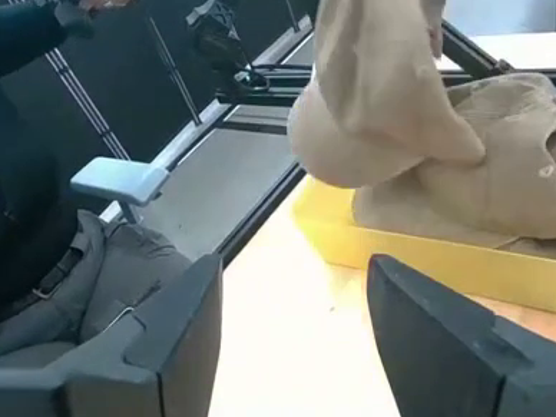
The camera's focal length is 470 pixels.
Q: The bin at x=476, y=255 from the hanging hat at x=374, y=85, distance? No need to be exact.
A: about 16 cm
Q: The spot at pixel x=9, y=42 is how far from the camera? No need to be exact.
A: about 73 cm
Q: Please tell me the depth of the spot at pixel x=430, y=224 as seen from the camera. No need to be exact.
A: about 39 cm
